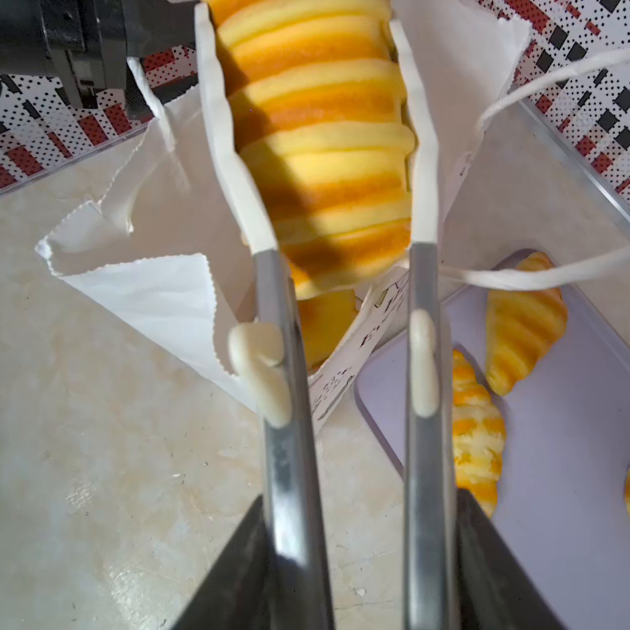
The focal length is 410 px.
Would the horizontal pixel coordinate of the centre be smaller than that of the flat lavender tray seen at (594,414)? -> yes
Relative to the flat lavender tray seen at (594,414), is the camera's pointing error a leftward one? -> yes
